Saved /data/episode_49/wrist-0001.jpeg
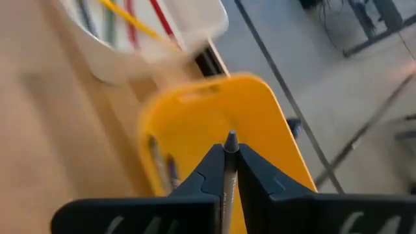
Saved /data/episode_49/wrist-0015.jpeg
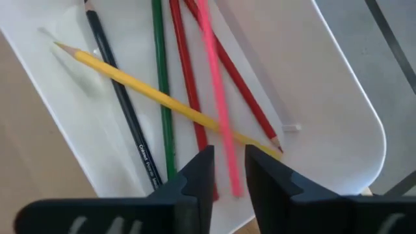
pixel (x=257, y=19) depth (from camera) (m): 0.15
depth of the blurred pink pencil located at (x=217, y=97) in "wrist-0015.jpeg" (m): 0.17
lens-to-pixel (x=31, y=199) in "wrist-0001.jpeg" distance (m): 0.17
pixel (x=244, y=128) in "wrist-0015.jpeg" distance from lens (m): 0.17
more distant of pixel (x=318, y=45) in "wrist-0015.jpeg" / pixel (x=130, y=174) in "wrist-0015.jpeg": pixel (x=130, y=174) in "wrist-0015.jpeg"
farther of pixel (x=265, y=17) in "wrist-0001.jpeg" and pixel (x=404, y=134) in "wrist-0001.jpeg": pixel (x=404, y=134) in "wrist-0001.jpeg"
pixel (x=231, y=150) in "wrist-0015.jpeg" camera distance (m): 0.17
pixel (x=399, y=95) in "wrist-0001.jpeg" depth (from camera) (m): 2.67
